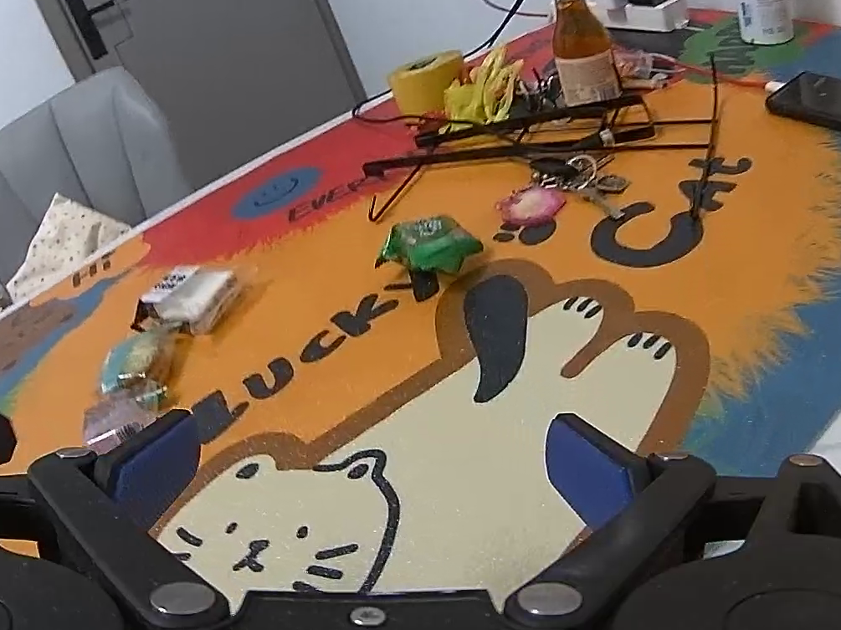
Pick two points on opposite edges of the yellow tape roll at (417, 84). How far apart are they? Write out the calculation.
Actual size ≈ 7.1 cm
Edges: (395, 98), (462, 73)
Size in pixels = sqrt((462 - 395)^2 + (98 - 73)^2) = 72 px
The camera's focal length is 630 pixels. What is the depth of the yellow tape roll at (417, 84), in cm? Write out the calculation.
Distance from the camera = focal length * actual size / size in pixels = 630 * 7.1 / 72 = 62.1 cm
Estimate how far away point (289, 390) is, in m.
0.340
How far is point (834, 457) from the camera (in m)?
0.180
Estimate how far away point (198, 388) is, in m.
0.373
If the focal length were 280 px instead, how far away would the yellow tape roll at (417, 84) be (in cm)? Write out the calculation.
Distance from the camera = focal length * actual size / size in pixels = 280 * 7.1 / 72 = 27.6 cm
